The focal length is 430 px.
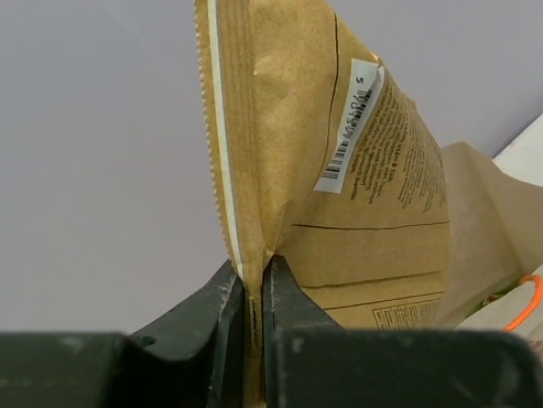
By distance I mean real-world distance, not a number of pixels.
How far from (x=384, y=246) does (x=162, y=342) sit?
12.8 centimetres

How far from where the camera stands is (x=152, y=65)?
40.9 centimetres

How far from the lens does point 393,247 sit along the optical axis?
0.187 meters

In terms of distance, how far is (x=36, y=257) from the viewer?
44.0 centimetres

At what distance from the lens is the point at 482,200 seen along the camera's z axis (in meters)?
0.400

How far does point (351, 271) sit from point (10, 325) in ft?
1.418

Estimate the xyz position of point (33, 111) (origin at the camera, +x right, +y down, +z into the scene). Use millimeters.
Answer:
(-211, -82, 385)

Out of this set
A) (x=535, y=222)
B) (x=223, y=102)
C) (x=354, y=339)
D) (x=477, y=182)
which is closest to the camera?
(x=354, y=339)

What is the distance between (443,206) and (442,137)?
0.427 metres

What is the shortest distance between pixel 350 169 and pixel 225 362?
92 millimetres

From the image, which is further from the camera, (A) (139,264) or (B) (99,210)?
(A) (139,264)

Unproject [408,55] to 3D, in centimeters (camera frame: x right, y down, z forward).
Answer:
(16.2, -17.5, 51.3)

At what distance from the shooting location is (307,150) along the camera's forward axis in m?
0.128

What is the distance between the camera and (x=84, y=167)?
0.422 metres

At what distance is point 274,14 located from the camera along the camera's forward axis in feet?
0.378

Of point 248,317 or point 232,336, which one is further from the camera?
point 248,317

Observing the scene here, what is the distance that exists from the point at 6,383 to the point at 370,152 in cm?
13.9

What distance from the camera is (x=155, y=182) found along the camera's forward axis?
0.459 metres

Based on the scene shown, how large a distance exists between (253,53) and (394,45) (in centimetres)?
43.6

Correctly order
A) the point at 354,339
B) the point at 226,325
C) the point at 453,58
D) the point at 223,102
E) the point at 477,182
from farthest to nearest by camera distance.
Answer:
1. the point at 453,58
2. the point at 477,182
3. the point at 223,102
4. the point at 226,325
5. the point at 354,339

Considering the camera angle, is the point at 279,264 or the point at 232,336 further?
the point at 279,264

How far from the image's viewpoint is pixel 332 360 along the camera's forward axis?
3.3cm

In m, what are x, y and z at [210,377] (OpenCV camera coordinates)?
(-0.009, 0.026, 0.065)
